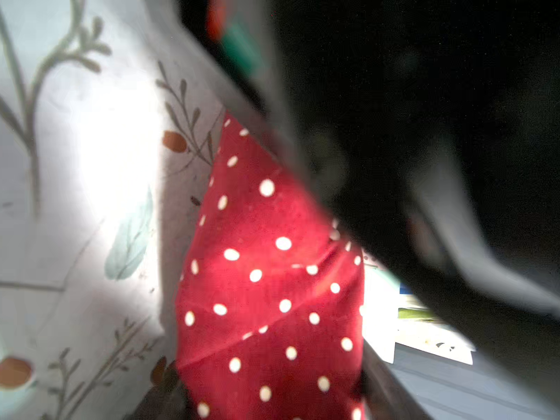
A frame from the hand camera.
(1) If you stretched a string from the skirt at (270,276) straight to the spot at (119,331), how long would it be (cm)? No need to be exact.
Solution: 5
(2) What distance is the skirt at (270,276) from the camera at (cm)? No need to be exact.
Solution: 7
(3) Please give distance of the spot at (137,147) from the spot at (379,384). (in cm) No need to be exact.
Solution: 9
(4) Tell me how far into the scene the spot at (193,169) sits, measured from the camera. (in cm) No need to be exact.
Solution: 9
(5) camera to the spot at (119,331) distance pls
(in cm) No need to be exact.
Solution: 7
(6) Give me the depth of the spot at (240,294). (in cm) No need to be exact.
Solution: 7
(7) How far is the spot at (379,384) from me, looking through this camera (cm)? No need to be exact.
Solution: 6
